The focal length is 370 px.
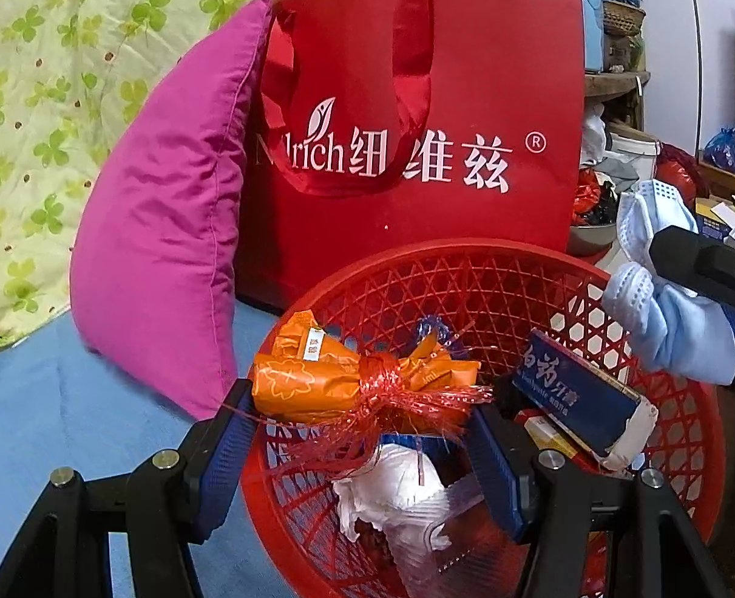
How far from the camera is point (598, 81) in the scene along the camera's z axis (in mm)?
664

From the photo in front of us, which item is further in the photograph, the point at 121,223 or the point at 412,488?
the point at 121,223

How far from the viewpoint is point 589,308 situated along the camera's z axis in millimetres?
217

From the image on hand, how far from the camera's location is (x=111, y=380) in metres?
0.353

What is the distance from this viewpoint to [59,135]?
59.4 centimetres

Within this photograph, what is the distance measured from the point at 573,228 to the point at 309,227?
102.0 centimetres

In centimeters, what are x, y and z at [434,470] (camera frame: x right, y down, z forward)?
(3.4, 8.4, 16.7)

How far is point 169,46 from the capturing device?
0.451m

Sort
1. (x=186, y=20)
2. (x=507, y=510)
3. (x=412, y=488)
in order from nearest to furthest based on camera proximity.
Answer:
1. (x=507, y=510)
2. (x=412, y=488)
3. (x=186, y=20)

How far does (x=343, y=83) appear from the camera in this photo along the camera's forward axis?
253mm

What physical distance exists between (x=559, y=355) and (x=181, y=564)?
0.199 metres

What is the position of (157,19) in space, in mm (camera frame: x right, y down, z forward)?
(-349, -470, 418)

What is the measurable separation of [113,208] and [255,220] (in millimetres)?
146

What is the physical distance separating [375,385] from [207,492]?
5.6cm

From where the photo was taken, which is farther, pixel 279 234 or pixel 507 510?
pixel 279 234

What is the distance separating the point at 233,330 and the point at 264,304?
53 millimetres

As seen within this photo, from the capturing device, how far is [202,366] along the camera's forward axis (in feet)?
0.940

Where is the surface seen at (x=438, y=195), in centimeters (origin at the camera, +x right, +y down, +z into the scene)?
(5.1, -7.3, 25.3)

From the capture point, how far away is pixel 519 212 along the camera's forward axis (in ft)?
0.760

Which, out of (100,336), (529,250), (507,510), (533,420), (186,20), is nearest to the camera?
(507,510)

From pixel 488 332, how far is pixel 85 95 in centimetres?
87.7

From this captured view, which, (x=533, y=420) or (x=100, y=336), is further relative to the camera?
(x=100, y=336)

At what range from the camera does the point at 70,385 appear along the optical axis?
0.350m
